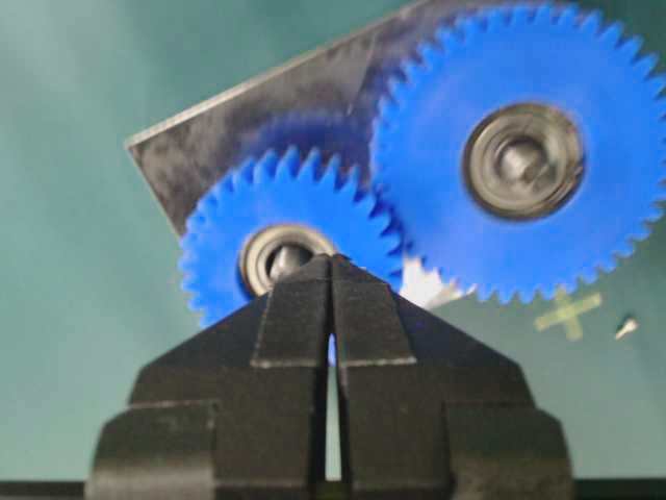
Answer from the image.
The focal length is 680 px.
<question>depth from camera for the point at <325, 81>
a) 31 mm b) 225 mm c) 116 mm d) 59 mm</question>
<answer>b</answer>
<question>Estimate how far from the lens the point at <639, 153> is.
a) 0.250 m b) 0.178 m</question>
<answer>b</answer>
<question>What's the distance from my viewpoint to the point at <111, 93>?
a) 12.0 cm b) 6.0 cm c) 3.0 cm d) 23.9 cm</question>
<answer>d</answer>
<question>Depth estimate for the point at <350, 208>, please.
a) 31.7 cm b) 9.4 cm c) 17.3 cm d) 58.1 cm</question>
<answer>c</answer>
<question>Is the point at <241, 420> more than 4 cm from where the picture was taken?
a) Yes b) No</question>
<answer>a</answer>
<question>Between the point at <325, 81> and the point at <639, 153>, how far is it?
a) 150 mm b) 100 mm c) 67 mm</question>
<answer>b</answer>
